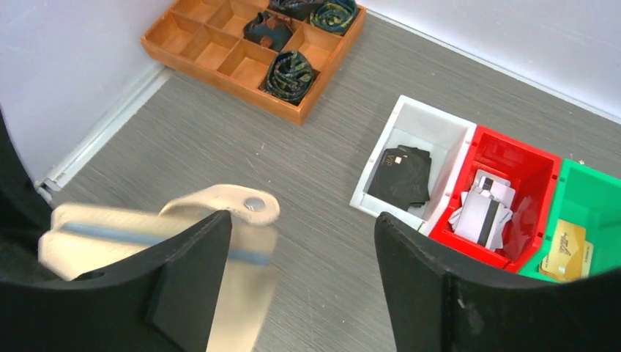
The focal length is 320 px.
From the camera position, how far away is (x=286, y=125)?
22.09 inches

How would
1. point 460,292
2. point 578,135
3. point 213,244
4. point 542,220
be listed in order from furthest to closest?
point 578,135 > point 542,220 > point 213,244 > point 460,292

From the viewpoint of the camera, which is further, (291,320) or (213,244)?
(291,320)

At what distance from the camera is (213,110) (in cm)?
57.8

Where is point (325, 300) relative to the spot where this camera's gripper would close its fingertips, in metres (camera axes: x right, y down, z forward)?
(0.030, 0.155, 0.305)

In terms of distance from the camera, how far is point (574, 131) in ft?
1.772

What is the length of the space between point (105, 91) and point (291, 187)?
1.382ft

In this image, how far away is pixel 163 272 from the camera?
81 millimetres

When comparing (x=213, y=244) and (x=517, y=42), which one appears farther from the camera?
(x=517, y=42)

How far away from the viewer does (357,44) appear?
62.4 centimetres

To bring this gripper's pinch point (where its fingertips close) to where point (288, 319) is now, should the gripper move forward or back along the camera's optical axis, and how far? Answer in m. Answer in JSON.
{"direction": "forward", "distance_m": 0.297}

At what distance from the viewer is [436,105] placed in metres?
0.567

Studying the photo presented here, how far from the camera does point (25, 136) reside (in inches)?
20.85

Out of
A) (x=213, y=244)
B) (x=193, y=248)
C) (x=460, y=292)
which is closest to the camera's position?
(x=460, y=292)

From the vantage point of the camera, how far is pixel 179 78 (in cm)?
60.7

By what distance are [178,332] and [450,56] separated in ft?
2.191

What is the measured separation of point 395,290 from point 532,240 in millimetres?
386

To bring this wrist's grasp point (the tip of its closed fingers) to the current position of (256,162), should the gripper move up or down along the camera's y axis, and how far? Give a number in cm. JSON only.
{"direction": "up", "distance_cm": 4.8}

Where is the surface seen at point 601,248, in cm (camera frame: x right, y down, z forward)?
(42.2, 9.8, 44.9)

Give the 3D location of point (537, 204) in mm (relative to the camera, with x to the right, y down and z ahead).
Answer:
(316, 33, 430)

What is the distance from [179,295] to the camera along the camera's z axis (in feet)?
0.295

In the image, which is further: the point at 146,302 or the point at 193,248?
the point at 193,248

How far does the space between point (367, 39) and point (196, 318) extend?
0.636 m

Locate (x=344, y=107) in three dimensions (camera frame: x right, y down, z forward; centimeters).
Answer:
(6.8, -13.0, 57.1)

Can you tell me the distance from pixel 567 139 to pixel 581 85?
0.105m

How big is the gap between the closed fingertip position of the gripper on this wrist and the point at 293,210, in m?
0.356

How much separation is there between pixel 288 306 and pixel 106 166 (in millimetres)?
391
